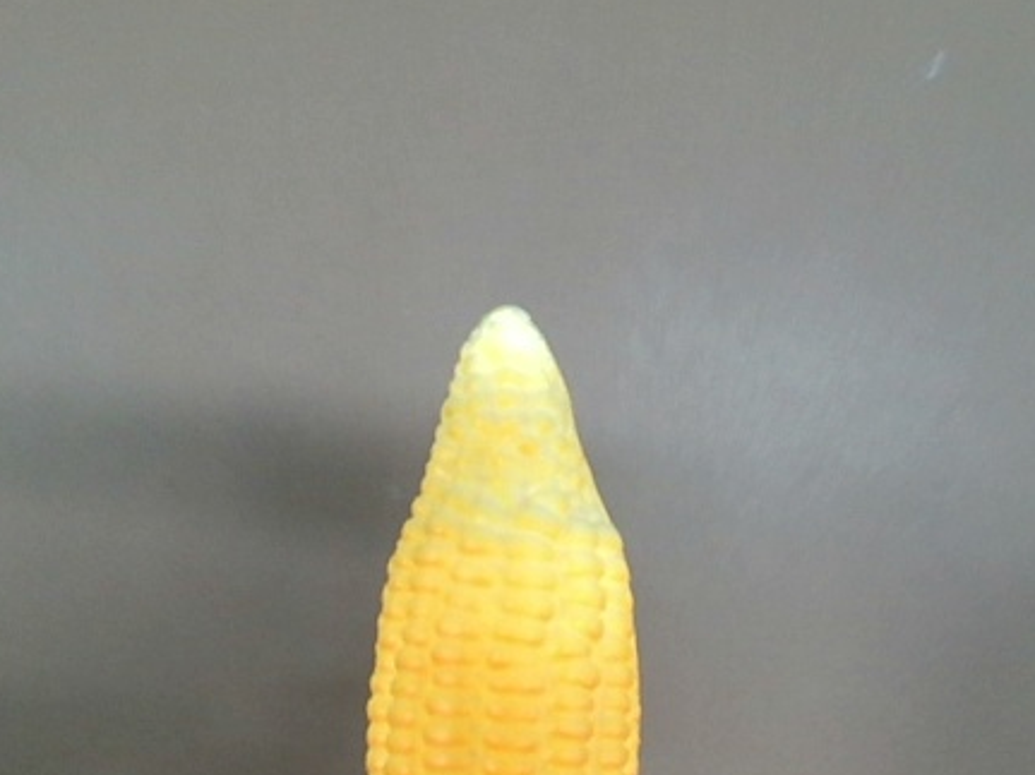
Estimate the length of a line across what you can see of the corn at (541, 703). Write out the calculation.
Actual size ≈ 3.9 cm
Endpoints: (371, 703), (637, 703)
Size in the image = 637 - 371 = 266 px
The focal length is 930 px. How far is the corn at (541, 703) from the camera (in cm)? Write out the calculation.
Depth = focal length × actual size / size in the image = 930 × 3.9 / 266 = 13.6 cm
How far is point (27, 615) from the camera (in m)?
0.322
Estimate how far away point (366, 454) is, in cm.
31.3
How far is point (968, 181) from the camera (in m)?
0.300
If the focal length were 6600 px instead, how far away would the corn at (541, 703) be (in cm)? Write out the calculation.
Depth = focal length × actual size / size in the image = 6600 × 3.9 / 266 = 96.8 cm
